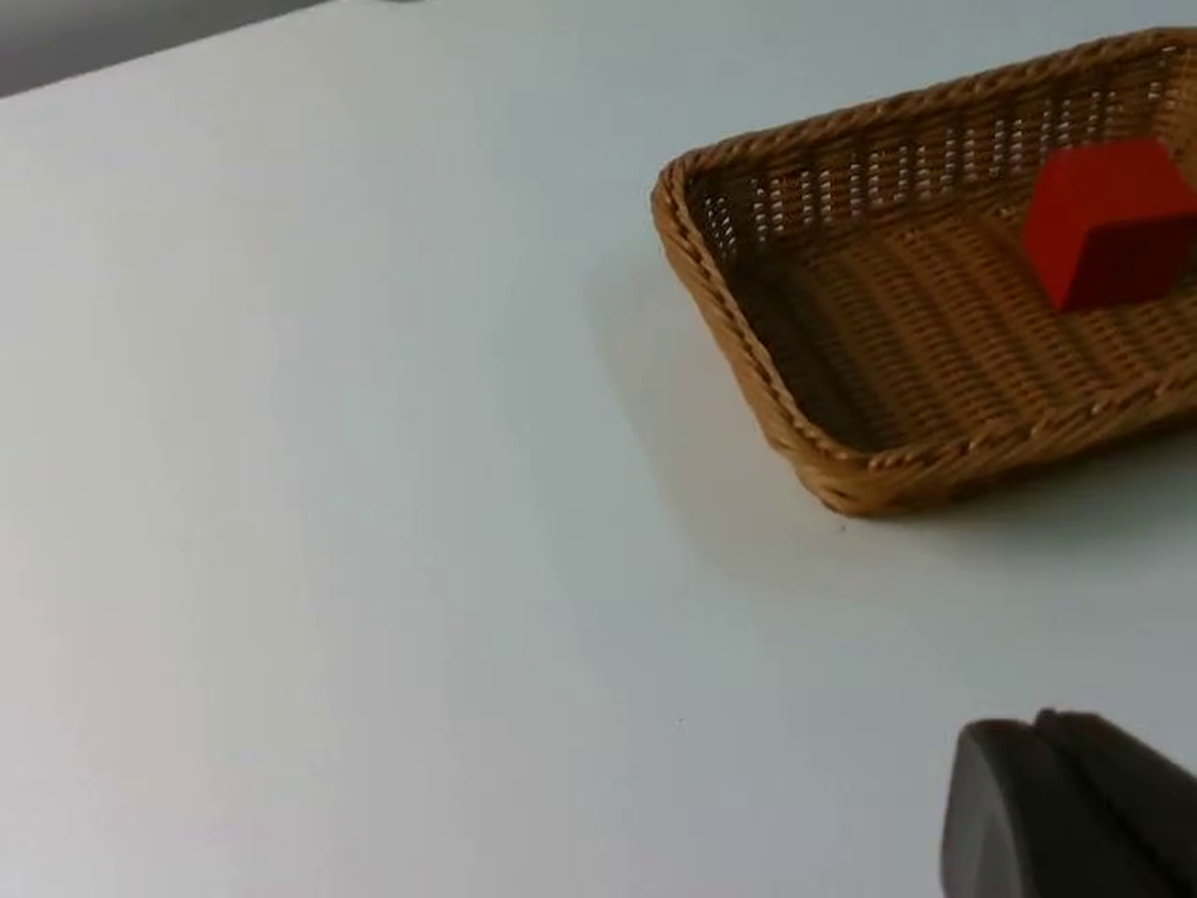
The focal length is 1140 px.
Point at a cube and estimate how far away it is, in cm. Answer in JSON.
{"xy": [1108, 223], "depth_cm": 48.3}
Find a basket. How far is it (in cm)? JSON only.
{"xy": [711, 281], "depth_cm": 47.6}
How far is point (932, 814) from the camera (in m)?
0.39
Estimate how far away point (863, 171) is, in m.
0.54
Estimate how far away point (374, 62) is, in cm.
68.1
